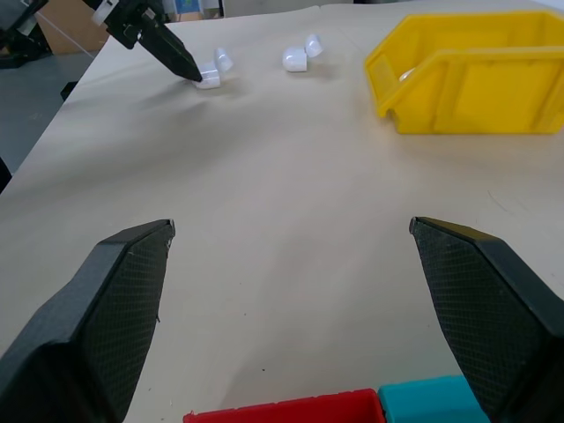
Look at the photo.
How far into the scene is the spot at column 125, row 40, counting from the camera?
35.4 cm.
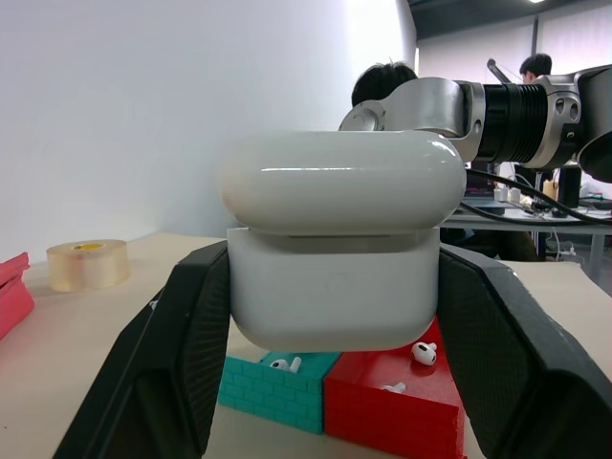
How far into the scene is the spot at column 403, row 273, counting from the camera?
8.4 cm.
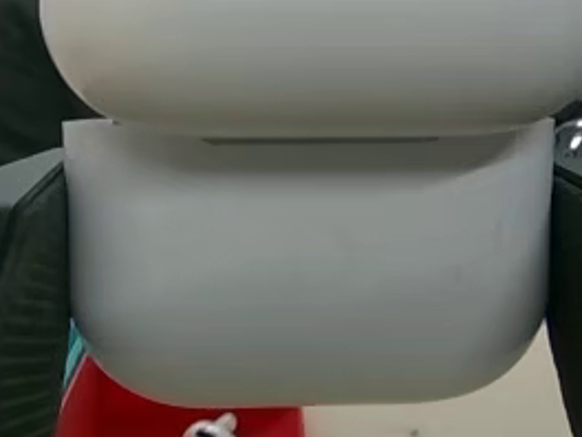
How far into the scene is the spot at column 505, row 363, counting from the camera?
9.4 cm.
